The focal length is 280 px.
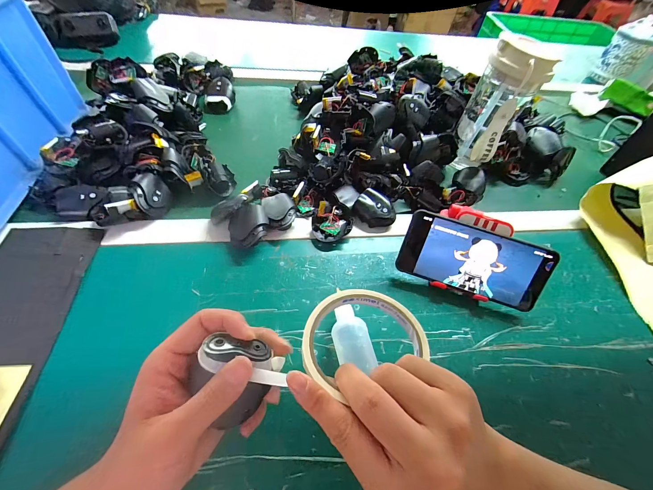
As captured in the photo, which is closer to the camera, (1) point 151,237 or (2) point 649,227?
(1) point 151,237

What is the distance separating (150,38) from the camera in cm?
76.5

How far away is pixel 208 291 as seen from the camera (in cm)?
32.2

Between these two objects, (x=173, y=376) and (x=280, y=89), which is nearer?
(x=173, y=376)

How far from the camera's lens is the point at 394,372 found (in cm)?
17.5

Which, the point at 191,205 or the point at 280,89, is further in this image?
the point at 280,89

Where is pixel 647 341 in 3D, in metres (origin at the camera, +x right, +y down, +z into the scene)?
(0.386, 0.116, 0.338)

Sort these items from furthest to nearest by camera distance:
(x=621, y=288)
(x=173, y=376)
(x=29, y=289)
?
(x=621, y=288)
(x=29, y=289)
(x=173, y=376)

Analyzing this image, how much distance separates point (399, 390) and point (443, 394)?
25 millimetres

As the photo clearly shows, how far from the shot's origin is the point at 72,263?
0.321 m

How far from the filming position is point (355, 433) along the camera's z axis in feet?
0.517

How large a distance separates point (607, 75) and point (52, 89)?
1260mm

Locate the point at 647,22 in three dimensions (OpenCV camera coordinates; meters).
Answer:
(0.815, -0.565, 0.711)

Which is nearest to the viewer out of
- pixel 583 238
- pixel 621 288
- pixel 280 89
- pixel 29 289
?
pixel 29 289

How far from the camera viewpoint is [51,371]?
0.266 meters

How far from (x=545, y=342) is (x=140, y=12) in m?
1.154

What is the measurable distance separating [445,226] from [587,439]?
251 millimetres

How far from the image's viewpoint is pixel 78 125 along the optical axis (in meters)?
0.399

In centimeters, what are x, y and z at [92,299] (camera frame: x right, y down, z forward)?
(-25.6, 6.0, 30.6)

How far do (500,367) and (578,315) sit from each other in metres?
0.141

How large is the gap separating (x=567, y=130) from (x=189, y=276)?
2.552ft

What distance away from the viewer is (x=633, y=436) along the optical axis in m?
0.293

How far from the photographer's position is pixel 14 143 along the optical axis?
368 mm
